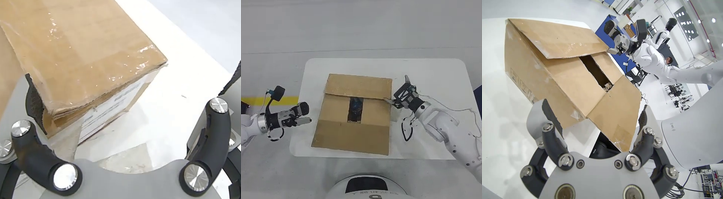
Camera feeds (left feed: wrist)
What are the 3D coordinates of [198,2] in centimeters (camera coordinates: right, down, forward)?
(76.8, -95.7, 157.7)

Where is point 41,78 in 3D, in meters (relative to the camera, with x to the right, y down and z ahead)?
(-0.058, -0.015, 0.135)

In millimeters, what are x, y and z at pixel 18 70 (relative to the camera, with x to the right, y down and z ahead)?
(-88, -24, 158)

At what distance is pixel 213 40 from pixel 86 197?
1655mm

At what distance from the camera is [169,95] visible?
348 millimetres

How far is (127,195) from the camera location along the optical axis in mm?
62

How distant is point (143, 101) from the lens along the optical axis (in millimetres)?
333

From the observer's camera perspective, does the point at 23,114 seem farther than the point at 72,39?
No

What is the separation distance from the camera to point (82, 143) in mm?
291

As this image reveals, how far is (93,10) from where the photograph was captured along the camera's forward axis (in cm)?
18.1

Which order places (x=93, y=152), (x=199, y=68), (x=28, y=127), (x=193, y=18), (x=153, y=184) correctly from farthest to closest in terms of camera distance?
(x=193, y=18) → (x=199, y=68) → (x=93, y=152) → (x=28, y=127) → (x=153, y=184)

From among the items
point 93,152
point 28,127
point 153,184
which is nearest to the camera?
point 153,184

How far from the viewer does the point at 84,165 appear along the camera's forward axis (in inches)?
2.78

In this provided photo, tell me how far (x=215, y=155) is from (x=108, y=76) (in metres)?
0.106

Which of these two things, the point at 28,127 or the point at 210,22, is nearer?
the point at 28,127

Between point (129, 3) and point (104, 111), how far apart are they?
341mm

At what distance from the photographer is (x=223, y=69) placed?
400mm

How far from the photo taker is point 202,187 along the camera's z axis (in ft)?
0.194

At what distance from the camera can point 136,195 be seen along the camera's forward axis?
6.2 cm

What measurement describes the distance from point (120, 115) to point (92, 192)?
9.40 inches

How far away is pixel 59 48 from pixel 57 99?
1.90 inches

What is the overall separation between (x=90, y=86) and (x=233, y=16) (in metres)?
2.048

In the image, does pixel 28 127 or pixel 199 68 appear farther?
pixel 199 68
